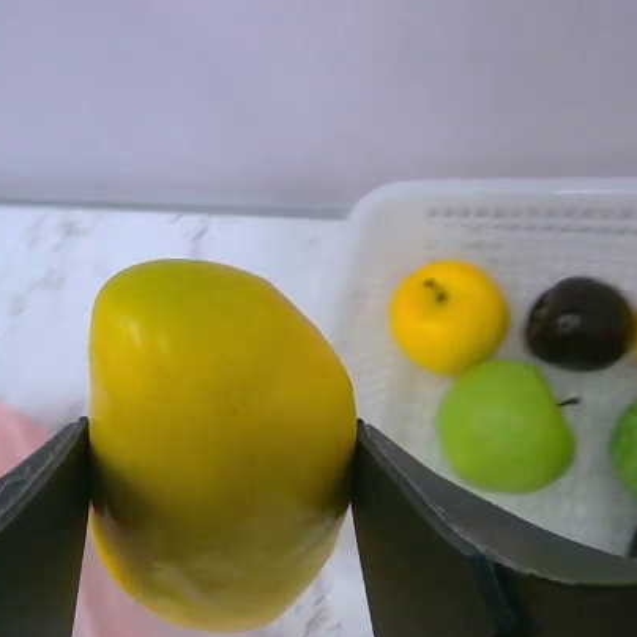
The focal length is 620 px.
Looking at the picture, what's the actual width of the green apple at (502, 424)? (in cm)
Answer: ~7.4 cm
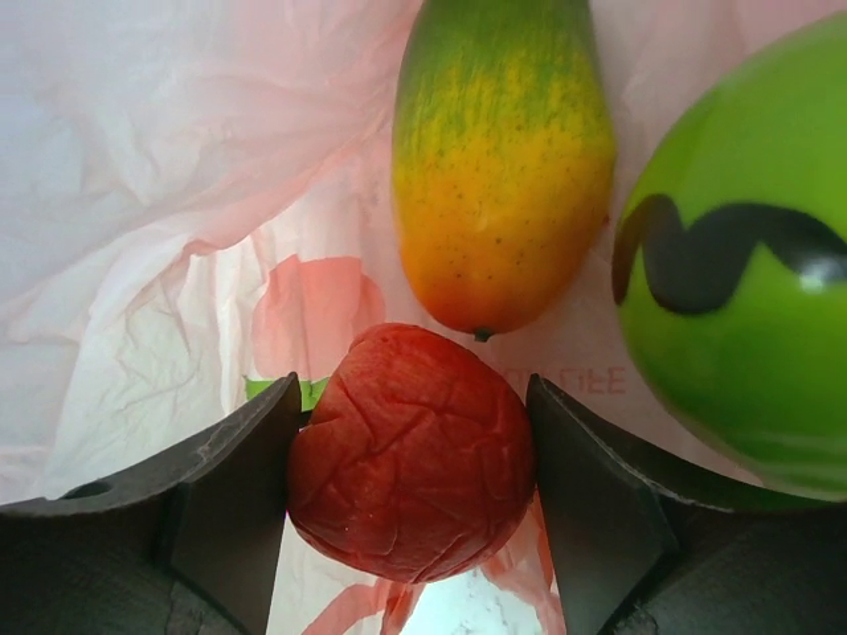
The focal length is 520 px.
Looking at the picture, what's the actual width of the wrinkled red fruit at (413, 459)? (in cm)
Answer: ~5.3 cm
